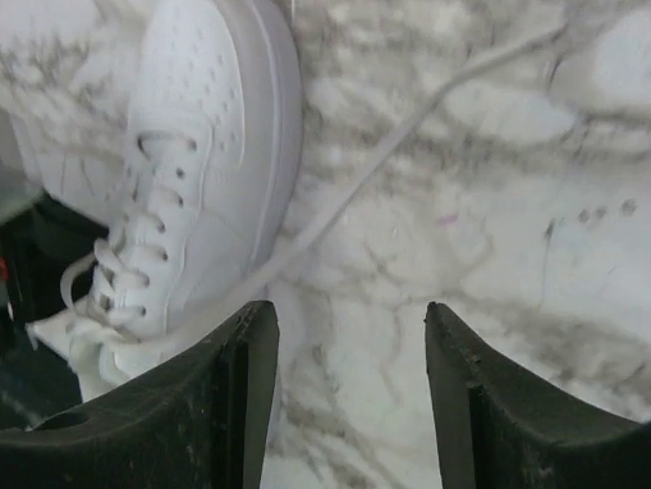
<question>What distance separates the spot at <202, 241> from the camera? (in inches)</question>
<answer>10.7</answer>
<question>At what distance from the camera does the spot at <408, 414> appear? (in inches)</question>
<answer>12.1</answer>
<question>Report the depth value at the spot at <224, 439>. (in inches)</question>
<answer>3.9</answer>
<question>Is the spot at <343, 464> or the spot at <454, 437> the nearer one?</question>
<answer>spot at <454, 437></answer>
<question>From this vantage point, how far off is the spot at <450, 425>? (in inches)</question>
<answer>3.9</answer>
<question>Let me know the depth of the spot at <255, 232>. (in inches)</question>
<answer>11.6</answer>
